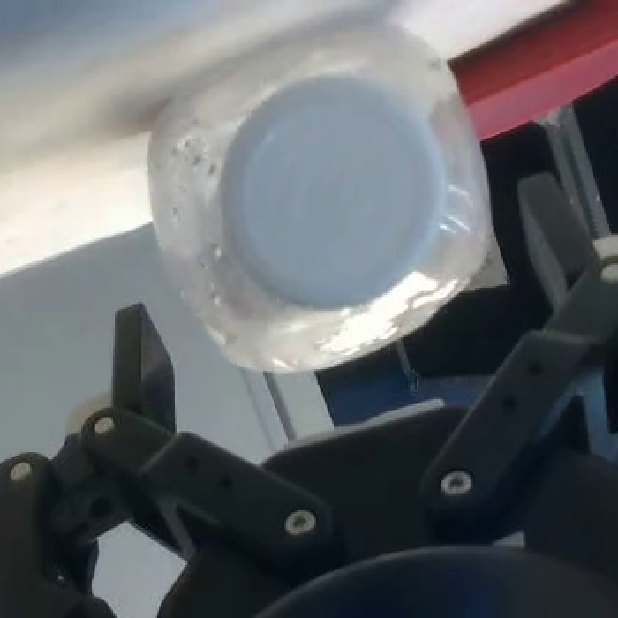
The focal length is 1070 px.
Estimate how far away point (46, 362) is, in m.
1.233
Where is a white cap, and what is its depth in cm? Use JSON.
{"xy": [331, 180], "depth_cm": 14.3}
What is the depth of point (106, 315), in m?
1.254
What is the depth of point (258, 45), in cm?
18.3
